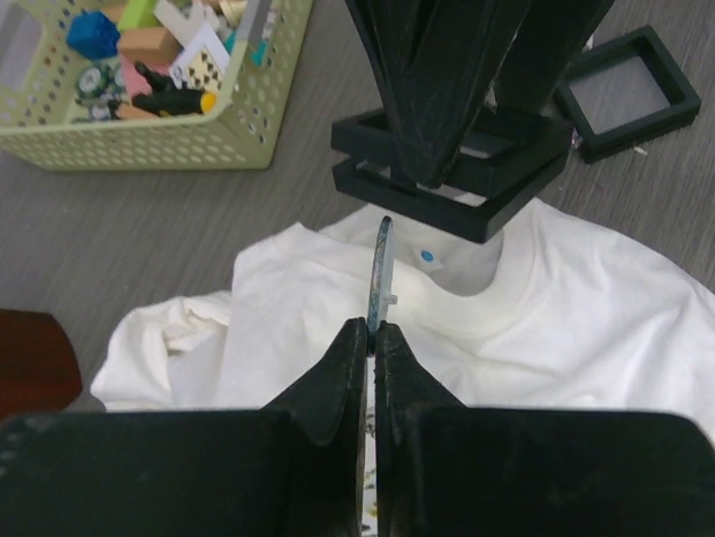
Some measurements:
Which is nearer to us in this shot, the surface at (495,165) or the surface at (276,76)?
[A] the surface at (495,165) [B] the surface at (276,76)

A

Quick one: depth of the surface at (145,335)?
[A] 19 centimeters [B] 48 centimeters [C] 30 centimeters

C

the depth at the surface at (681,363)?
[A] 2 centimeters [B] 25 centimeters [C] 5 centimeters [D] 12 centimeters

B

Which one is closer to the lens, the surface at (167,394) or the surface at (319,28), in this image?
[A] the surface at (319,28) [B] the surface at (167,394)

B

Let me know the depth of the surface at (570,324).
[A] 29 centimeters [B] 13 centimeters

A

